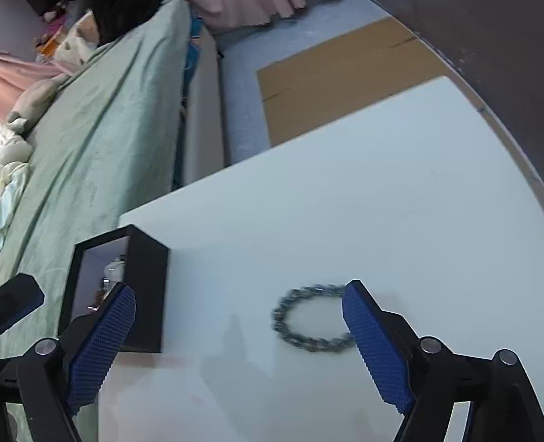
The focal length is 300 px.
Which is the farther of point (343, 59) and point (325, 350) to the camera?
point (343, 59)

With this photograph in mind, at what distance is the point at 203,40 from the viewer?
1.160 metres

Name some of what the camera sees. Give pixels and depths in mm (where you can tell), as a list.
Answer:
- grey bracelet [311, 322]
- box [145, 283]: 267 mm

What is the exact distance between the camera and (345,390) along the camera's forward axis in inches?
7.18

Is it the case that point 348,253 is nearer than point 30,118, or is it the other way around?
point 348,253

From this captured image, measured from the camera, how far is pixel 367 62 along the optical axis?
3.201 feet

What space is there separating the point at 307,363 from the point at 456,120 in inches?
9.52

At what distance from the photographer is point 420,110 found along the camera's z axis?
255 millimetres

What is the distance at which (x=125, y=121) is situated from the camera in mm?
565

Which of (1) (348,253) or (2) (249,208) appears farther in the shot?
(2) (249,208)

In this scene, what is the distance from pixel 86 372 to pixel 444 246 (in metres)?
0.222

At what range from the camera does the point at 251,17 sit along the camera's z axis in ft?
4.423

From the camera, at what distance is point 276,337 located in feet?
0.733

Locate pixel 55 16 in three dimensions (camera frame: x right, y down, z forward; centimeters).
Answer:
(-170.2, -164.8, 154.8)

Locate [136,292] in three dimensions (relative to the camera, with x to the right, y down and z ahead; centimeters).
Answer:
(-12.1, 6.7, 25.1)

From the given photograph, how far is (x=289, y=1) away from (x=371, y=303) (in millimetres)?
1642

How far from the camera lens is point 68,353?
66 millimetres

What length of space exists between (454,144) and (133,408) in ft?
1.264
